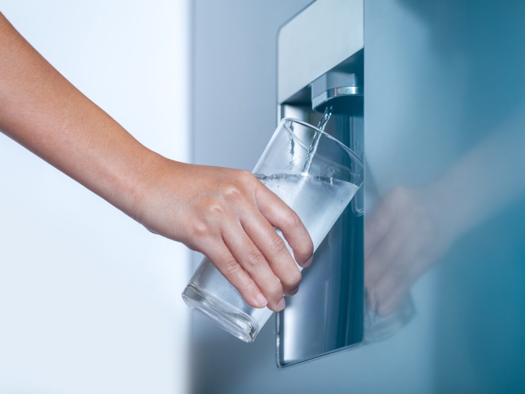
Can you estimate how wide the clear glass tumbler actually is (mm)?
63 mm
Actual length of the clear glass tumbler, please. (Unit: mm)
around 143 mm
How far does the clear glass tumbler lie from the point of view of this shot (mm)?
About 568 mm from the camera.
